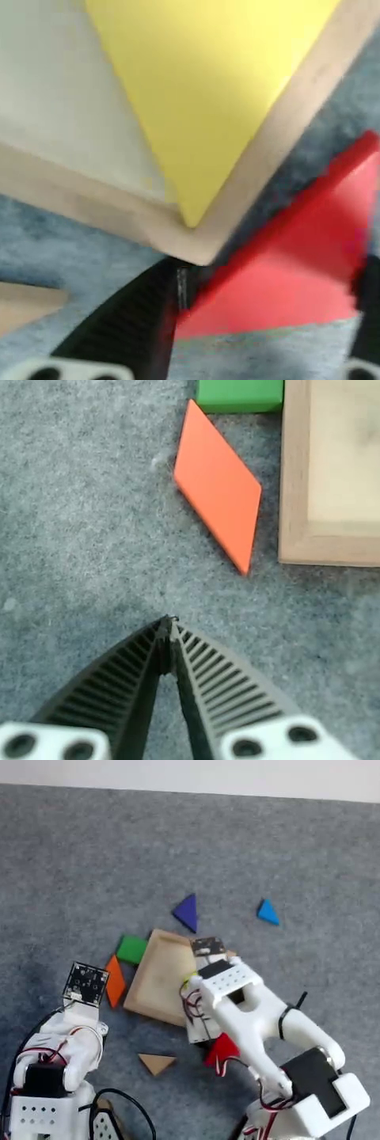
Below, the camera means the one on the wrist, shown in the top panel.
Question: Checking: how far is the red triangle at x=294, y=254 from my camera right now?
Answer: about 0.106 metres

Question: I'd like the distance from the camera to pixel x=165, y=162.
Answer: about 0.086 metres

Question: For the log: distance between the red triangle at x=294, y=254 and pixel x=134, y=314?
Answer: about 0.049 metres

Question: Pixel x=307, y=85 — depth?
Answer: about 0.074 metres

Question: Which one is closer to the lens, pixel x=316, y=15 or pixel x=138, y=153, in this image?
Answer: pixel x=316, y=15

Question: Which one is closer up, pixel x=247, y=310 or pixel x=134, y=314?
Answer: pixel x=134, y=314

Question: Depth of pixel x=9, y=31 from the viewer?
Answer: about 0.074 metres

